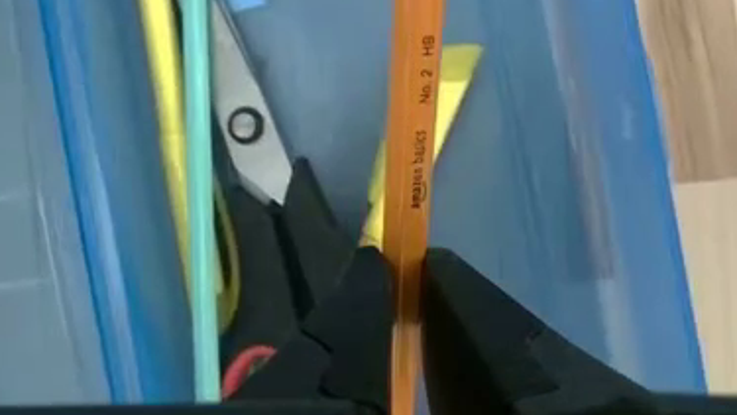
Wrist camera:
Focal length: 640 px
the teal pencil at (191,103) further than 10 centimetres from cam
yes
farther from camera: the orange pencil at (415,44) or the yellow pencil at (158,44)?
yellow pencil
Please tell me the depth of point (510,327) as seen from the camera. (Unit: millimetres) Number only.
77
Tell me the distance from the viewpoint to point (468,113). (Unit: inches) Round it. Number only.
8
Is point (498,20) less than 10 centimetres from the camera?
no
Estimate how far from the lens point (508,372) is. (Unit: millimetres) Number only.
66
